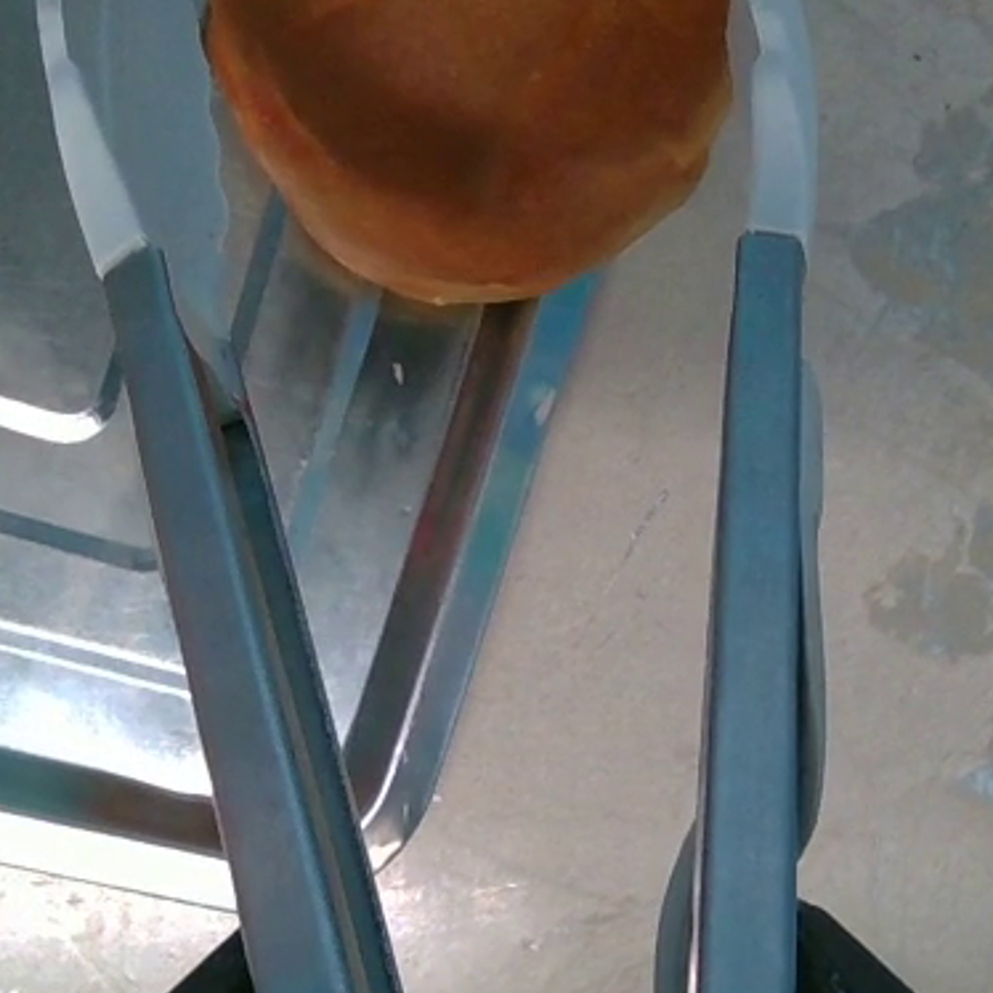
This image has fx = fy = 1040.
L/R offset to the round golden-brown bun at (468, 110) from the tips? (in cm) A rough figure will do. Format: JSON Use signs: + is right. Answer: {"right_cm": -1}
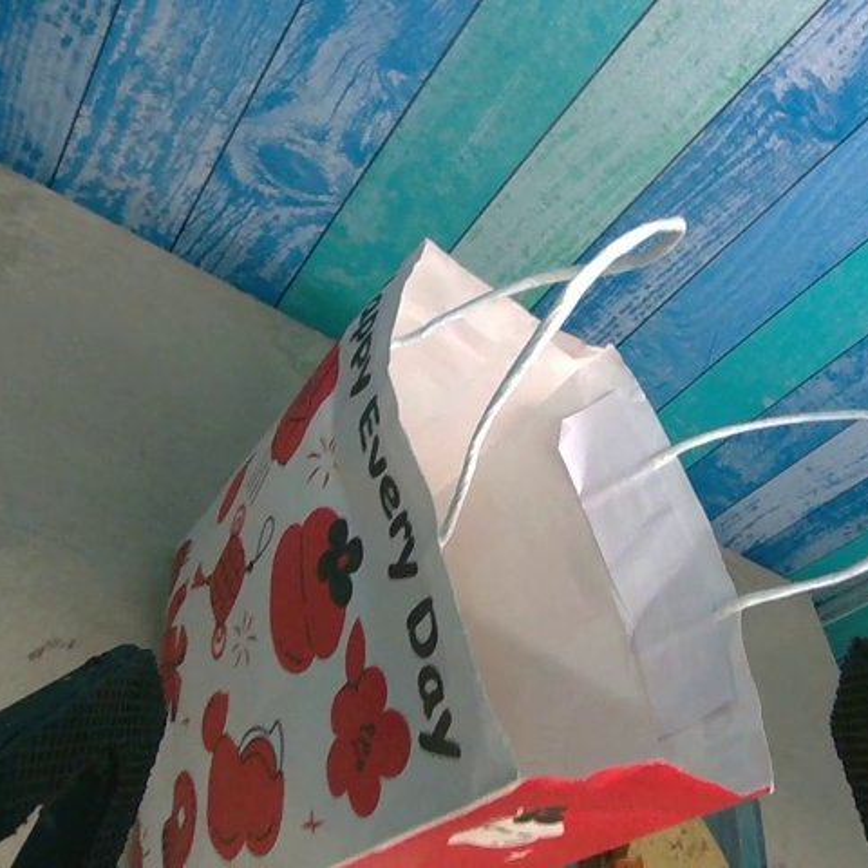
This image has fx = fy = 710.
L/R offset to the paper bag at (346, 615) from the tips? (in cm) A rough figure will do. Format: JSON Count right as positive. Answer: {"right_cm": -5}
